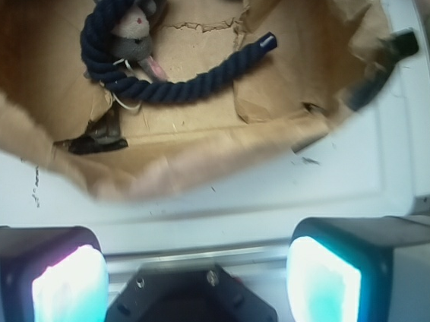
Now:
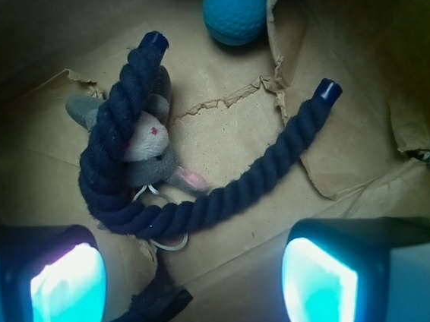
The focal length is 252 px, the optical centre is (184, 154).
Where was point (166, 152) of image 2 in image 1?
[143, 40]
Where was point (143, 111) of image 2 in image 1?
[137, 5]
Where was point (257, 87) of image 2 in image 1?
[229, 25]
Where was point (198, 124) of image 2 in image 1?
[177, 36]
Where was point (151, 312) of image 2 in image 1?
[98, 142]
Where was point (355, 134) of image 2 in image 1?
[281, 85]
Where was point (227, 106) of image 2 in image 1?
[202, 31]
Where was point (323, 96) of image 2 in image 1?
[261, 43]
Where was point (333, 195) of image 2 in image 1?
[245, 116]
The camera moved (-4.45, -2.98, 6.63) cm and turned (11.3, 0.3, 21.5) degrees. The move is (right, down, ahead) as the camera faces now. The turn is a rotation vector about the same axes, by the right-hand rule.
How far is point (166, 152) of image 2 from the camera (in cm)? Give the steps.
Same point in image 1: (143, 40)
Lens distortion: small
With the camera's turn undone = (143, 40) rotated by (-11.3, -0.3, -21.5) degrees = (116, 116)
Parallax in x = 116 - 166 = -50 px
Pixels from centre = 116 - 184 = -68 px
Depth = (focal length * move right - pixels from centre * move ahead) / parallax = (252 * (-4.45) - (-68) * 6.63) / (-50) = (-1121.4 - (-450.84)) / (-50) = -670.56 / (-50) = 13.4 cm
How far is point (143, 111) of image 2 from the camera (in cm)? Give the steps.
Same point in image 1: (137, 5)
Lens distortion: too large to triangulate
Depth: about 12.3 cm
